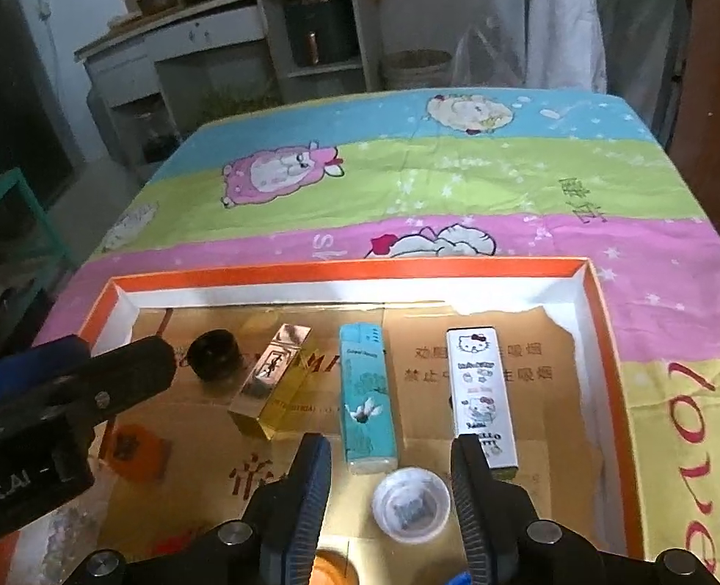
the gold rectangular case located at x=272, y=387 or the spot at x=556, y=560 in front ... the spot at x=556, y=560
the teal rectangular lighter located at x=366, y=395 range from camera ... 199 mm
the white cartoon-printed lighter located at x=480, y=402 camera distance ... 186 mm
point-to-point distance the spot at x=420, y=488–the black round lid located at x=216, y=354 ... 132 mm
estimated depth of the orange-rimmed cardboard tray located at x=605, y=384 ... 174 mm
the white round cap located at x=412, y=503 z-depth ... 163 mm
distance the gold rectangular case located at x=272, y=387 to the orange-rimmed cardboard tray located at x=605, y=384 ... 150 mm
